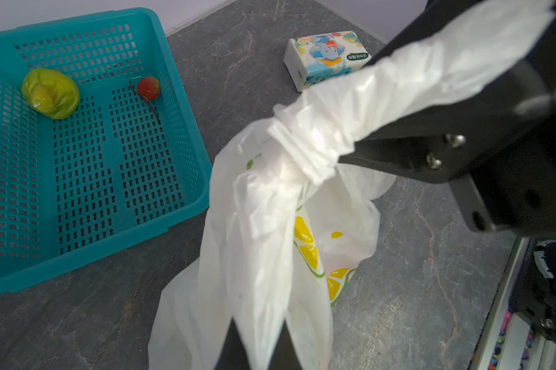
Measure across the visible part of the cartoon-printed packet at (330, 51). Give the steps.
Physical span: about 14.4 cm
Opposite edges: (287, 68), (359, 40)
Span in the image = sqrt((359 - 287)^2 + (68 - 40)^2) = 77 px
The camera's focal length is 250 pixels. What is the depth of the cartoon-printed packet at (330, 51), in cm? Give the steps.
Depth = focal length * physical span / span in the image = 250 * 14.4 / 77 = 46.8 cm
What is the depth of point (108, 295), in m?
0.310
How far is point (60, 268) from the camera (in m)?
0.228
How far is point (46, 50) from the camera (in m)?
0.387
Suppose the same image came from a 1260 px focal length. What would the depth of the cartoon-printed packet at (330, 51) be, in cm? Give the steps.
Depth = focal length * physical span / span in the image = 1260 * 14.4 / 77 = 235.6 cm
